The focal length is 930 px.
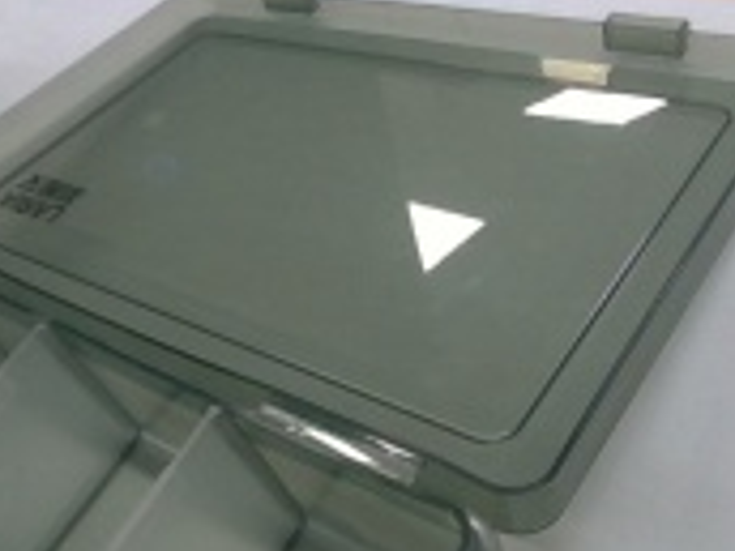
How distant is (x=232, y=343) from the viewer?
21.2 centimetres

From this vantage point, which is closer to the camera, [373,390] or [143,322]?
[373,390]

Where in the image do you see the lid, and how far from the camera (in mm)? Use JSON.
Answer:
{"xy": [365, 215], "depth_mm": 230}

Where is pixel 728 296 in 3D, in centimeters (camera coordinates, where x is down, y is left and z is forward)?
(0.4, -7.1, 18.6)

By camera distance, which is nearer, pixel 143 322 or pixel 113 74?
pixel 143 322

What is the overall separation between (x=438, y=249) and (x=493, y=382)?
0.138ft

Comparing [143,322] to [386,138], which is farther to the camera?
[386,138]

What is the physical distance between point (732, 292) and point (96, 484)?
0.137 metres

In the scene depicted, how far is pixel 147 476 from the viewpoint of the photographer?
19.8 cm

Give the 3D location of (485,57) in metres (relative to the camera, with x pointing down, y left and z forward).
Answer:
(-0.060, -0.032, 0.257)

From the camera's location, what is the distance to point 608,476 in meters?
0.169

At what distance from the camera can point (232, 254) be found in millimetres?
234

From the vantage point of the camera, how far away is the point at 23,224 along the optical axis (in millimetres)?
249

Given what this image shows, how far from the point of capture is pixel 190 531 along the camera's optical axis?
0.496 feet

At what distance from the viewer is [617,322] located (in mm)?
184

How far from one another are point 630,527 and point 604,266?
0.188 feet

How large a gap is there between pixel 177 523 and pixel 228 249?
99 millimetres

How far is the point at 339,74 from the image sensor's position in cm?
27.0
